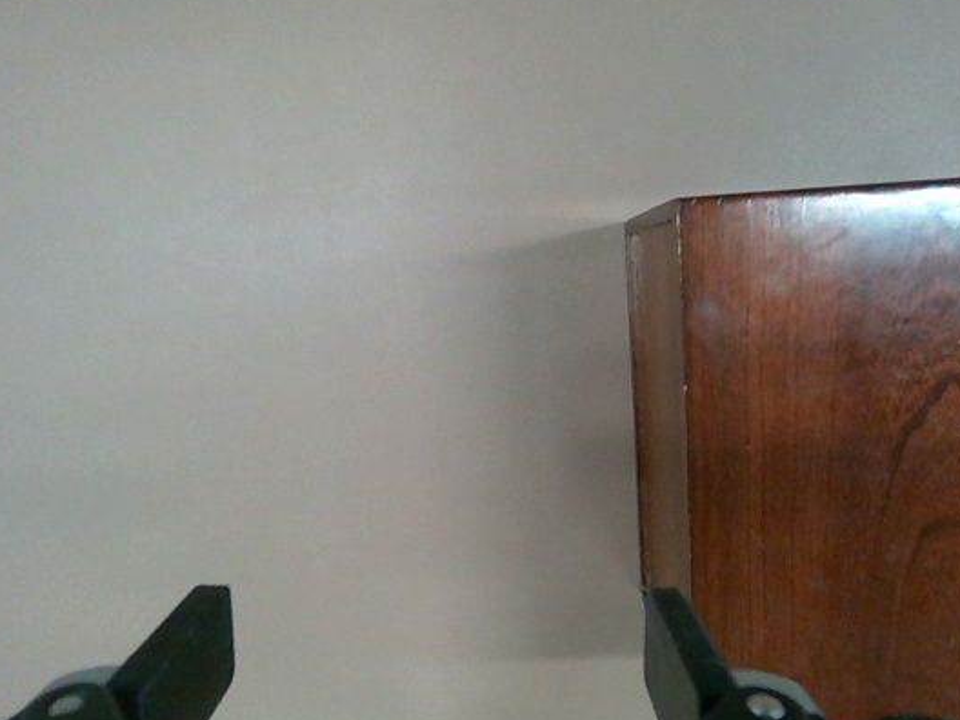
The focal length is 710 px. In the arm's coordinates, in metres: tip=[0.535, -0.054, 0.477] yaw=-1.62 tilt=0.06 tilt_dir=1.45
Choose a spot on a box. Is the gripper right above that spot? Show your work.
Box: pixel (877, 462)
Spot straight below the gripper: (503, 383)
Gap right in the picture ~ 0.231 m
Gap up in the picture ~ -0.027 m
Picture right, in the arm's axes = (cos(yaw), sin(yaw)) = (cos(-1.62), sin(-1.62)) = (-0.049, -0.999)
Picture up, in the arm's axes = (-sin(yaw), cos(yaw)) = (0.999, -0.049)
Move = gap right * picture right + gap up * picture up = 0.231 * (-0.049, -0.999) + (-0.027) * (0.999, -0.049) = (-0.038, -0.229) m
Target = tip + move = (0.535, -0.054) + (-0.038, -0.229) = (0.497, -0.283) m
Distance to move = sqrt((-0.038)**2 + (-0.229)**2) = 0.232 m
Lined up (within 0.02 m)? 0.232 >= 0.02, so no
